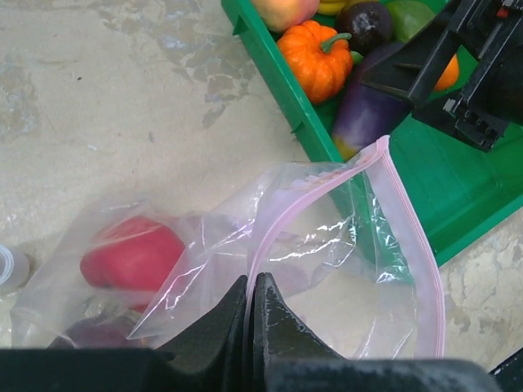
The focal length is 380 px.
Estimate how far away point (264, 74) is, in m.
0.400
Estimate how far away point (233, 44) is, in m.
0.413
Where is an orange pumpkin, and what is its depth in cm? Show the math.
Position in the image: (313, 48)
Opposite edges: (302, 23), (342, 87)
Size in the image = √((342 - 302)² + (87 - 23)²) = 75 px
Actual size ≈ 7.4 cm
Depth = focal length × actual size / size in the image = 380 × 7.4 / 75 = 37.5 cm
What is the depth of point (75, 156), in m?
0.344
